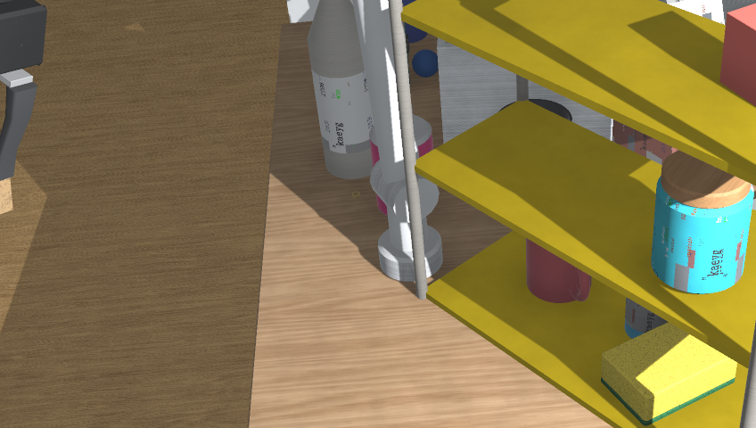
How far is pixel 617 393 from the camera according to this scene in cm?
109.0

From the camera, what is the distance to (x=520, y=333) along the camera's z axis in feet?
3.857

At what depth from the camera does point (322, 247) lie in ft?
4.374

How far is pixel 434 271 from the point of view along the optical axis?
1269 mm

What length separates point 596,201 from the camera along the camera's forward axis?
3.480ft

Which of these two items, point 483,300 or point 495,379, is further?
point 483,300

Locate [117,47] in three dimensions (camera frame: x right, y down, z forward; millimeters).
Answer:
(-804, -513, 3465)

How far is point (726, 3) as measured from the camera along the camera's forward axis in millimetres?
1698

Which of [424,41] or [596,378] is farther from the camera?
[424,41]

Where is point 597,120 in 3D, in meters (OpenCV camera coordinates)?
(0.271, -0.115, 1.387)

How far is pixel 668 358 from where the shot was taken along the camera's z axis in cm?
107.3

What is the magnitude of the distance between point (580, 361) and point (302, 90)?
2.179 ft

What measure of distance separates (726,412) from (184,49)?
2.615 metres

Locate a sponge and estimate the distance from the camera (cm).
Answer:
(664, 372), 106.0 cm

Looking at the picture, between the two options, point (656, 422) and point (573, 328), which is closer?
point (656, 422)

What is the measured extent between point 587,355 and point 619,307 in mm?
80

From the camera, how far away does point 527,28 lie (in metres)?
0.985

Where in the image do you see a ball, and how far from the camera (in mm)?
[425, 63], 1591 mm

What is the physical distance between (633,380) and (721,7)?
1.660 feet
